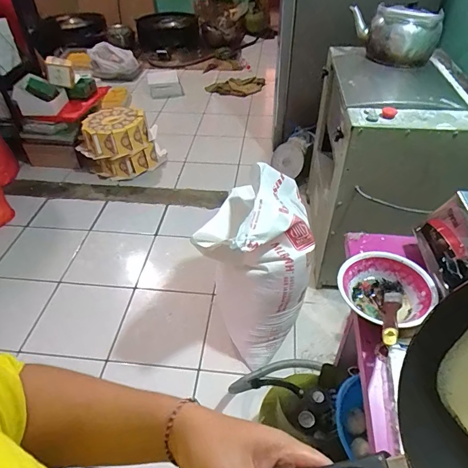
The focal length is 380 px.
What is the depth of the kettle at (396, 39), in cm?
120.2
